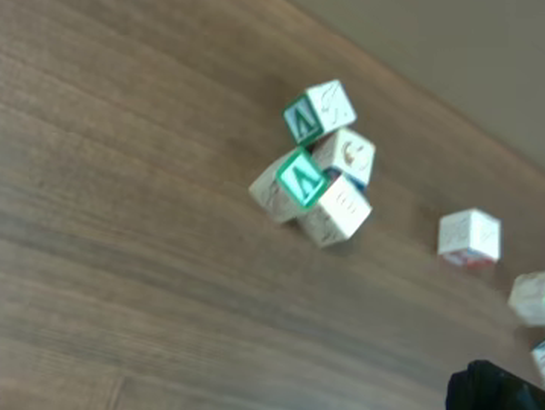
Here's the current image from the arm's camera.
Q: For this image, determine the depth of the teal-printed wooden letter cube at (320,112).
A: 30.3cm.
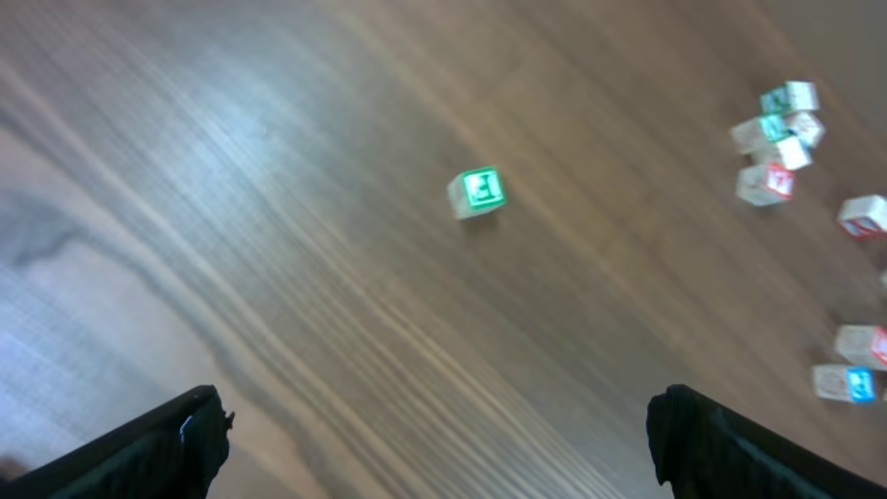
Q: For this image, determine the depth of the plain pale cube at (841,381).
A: 41.6cm.
